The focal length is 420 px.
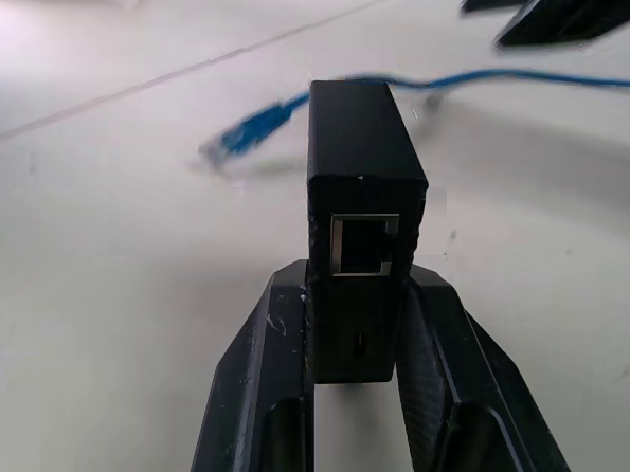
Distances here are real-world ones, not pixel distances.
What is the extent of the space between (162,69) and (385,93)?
19.0 cm

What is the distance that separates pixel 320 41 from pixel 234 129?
144 mm

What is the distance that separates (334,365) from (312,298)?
1.9cm

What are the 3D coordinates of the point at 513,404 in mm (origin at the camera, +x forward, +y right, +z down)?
(61, 29, 25)

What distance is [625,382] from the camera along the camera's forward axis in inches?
4.07

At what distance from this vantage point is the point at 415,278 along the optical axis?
3.30 inches

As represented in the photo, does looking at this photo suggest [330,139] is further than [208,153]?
No

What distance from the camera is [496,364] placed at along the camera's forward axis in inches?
2.58

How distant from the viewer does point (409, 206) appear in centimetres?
7.4

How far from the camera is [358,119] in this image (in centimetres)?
8.8

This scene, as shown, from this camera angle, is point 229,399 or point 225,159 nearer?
point 229,399

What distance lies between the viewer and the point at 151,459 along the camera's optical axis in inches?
3.18

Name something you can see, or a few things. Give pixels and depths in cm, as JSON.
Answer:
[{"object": "box", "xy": [361, 195], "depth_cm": 7.2}]

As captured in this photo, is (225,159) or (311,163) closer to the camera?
(311,163)

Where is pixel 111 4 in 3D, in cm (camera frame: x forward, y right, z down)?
(34.1, -16.8, -19.2)

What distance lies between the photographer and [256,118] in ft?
0.643

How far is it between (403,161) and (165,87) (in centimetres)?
18.9

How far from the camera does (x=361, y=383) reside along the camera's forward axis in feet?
0.303
